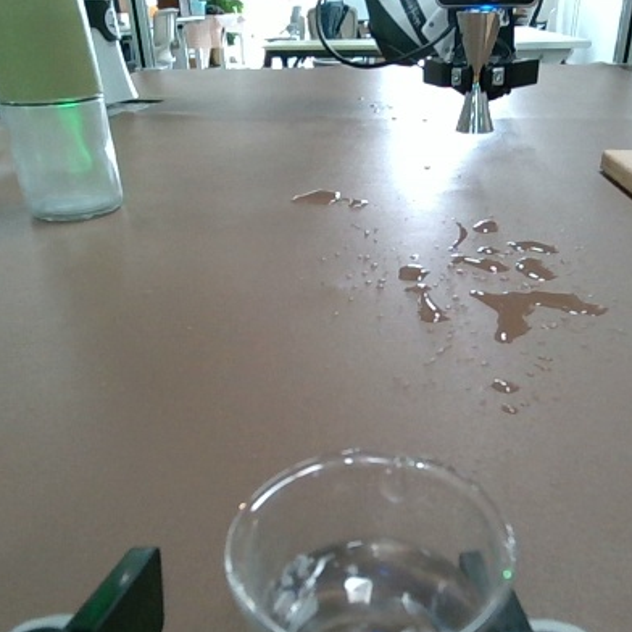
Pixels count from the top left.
> If the bottle at [29, 12] were perfectly sharp in this shot, would any blur on the cup come from it being in front of the focus or behind the focus?
In front of the focus
> To make the spill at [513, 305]'s bounding box enclose the cup as well, do you extend it on the left or right side?
Left
> Suppose the spill and a cup placed at the exact middle of the image trade positions. Which way does the cup travel, left or right?
Right
> In a camera frame with z pointing forward, is the z-offset from the bottle at [29, 12] to the cup positive or negative?
Negative
> Is this statement false or true: the bottle at [29, 12] is not to the right of the cup?
True
